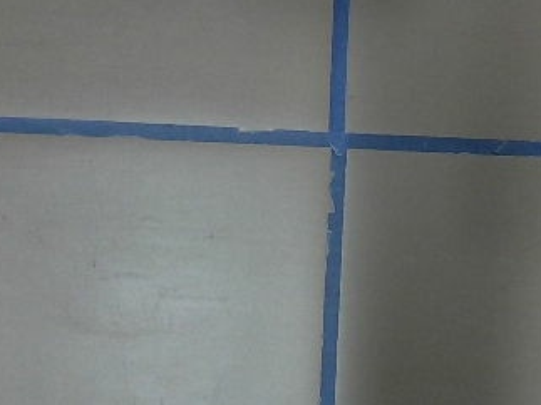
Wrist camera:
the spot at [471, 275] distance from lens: 491mm
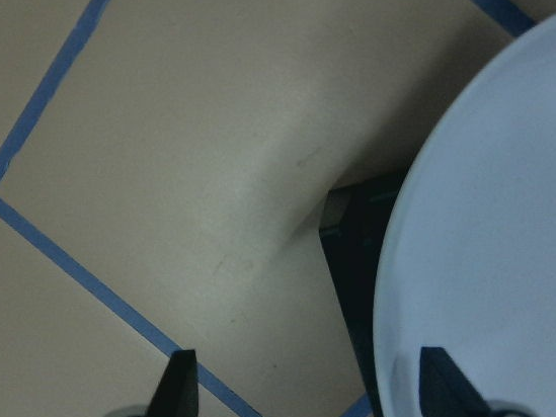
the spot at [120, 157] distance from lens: 244mm
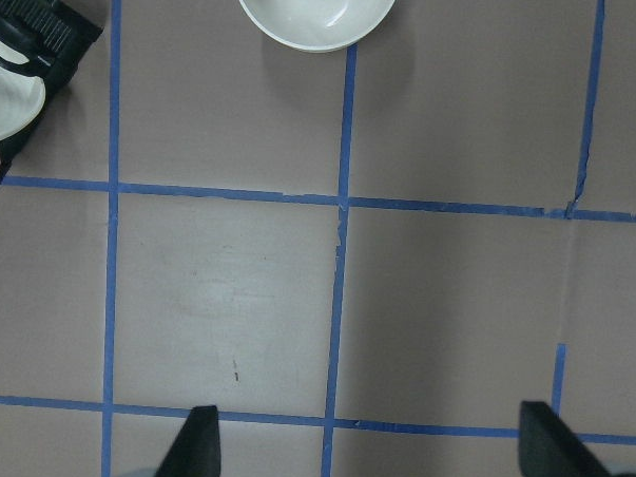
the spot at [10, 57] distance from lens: 471mm
